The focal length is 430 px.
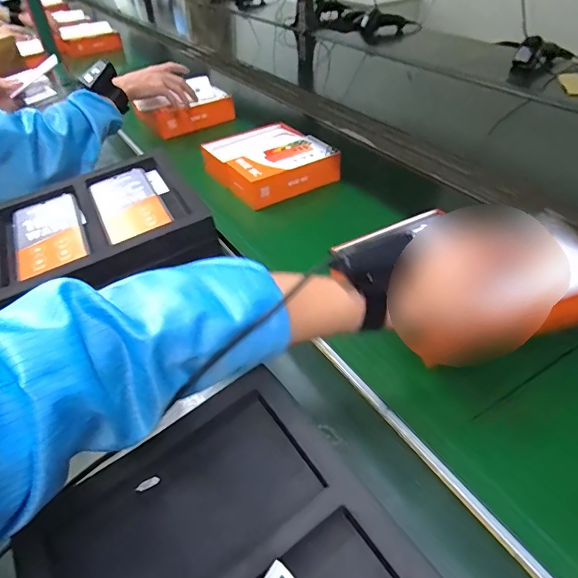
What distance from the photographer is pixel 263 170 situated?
741mm

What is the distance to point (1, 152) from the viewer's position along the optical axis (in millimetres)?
712

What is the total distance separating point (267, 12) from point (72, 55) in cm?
118.2

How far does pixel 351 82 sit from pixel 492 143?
0.869 metres

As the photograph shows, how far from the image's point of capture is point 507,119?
131.5 centimetres

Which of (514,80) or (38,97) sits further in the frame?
(514,80)

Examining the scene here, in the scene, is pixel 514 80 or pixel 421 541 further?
pixel 514 80

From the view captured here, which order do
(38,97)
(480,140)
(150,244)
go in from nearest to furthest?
(150,244) < (38,97) < (480,140)

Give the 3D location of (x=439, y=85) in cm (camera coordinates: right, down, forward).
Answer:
(49.5, -67.1, 143.0)

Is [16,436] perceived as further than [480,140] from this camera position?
No

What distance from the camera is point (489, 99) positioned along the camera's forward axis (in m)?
1.333

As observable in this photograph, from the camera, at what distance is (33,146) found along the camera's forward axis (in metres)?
0.731

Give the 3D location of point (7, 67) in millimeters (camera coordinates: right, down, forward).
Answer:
(-764, -602, 1178)

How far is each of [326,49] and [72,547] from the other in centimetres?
191.2

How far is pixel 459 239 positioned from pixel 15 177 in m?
0.721

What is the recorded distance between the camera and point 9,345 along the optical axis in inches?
9.10

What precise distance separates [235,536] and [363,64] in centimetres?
206.8

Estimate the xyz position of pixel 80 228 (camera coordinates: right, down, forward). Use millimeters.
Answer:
(-262, -75, 545)

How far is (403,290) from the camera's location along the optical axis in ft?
1.447

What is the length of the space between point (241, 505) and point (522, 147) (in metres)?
1.368

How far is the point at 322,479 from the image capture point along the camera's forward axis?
0.307 m

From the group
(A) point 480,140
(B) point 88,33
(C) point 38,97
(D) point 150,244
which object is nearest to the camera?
(D) point 150,244

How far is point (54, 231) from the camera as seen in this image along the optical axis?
1.800 feet
